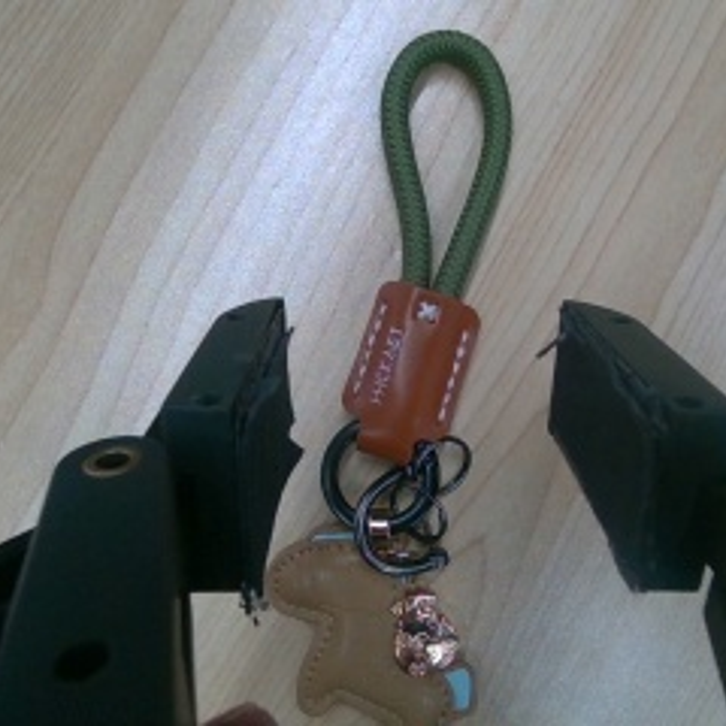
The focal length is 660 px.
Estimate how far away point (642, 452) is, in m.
0.081
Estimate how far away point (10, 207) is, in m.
0.162
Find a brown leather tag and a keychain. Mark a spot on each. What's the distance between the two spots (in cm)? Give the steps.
Brown leather tag: pixel (406, 379), depth ~ 15.0 cm
Keychain: pixel (382, 663), depth ~ 15.2 cm
Gap in the image plane ~ 6.6 cm
Depth gap = 15.2 - 15.0 = 0.2 cm
Straight-line distance = sqrt(gap in the image plane**2 + depth gap**2) = sqrt(6.6**2 + 0.2**2) = 6.6 cm
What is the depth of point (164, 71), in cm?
16.4
